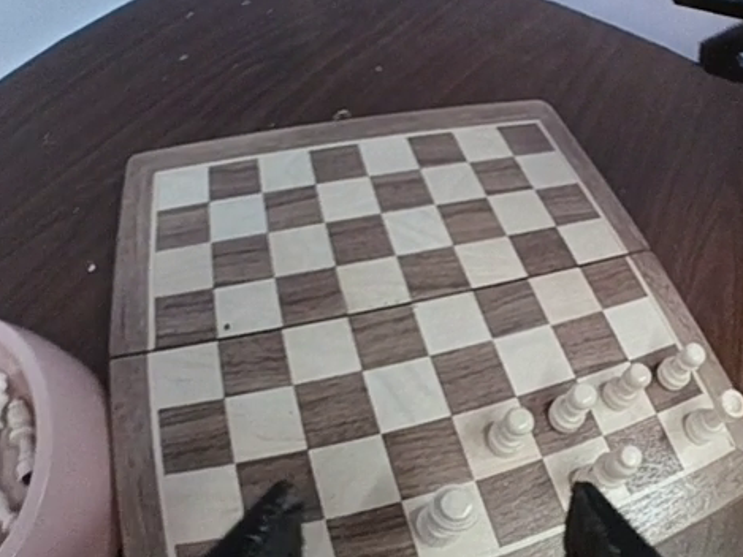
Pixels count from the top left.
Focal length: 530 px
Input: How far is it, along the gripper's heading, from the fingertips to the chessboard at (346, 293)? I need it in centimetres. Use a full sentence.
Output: Only counting the approach direction, the chessboard at (346, 293) is forward of the fingertip plane by 15.3 centimetres.
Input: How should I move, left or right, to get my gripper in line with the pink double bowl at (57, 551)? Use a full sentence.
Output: With respect to the fingers, the pink double bowl at (57, 551) is located on the left.
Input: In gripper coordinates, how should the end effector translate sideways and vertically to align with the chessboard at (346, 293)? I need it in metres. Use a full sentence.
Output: The sideways and vertical offset from the gripper's axis to the chessboard at (346, 293) is 0.043 metres to the left and 0.042 metres down.
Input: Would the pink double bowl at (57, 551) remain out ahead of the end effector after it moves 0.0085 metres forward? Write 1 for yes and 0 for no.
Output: 1
